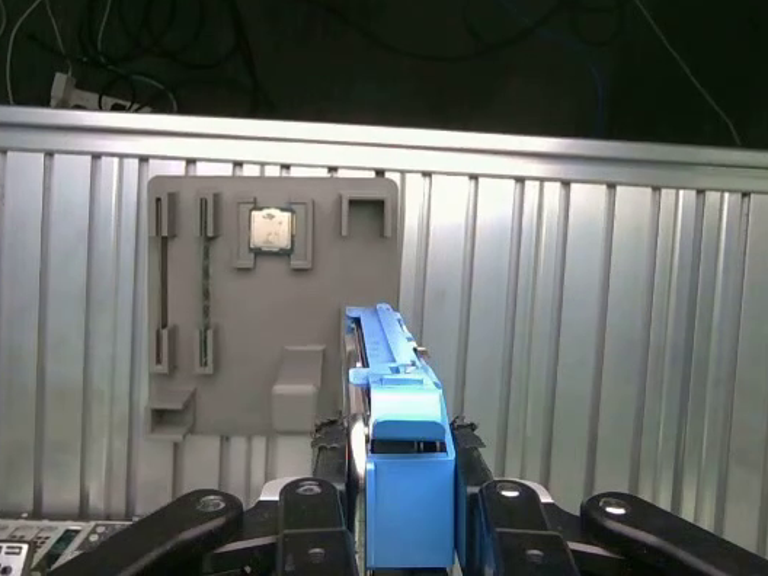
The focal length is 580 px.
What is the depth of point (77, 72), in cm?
127.9
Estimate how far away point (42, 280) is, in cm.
48.0
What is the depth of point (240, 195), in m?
0.470
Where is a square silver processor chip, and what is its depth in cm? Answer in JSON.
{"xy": [271, 223], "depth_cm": 46.4}
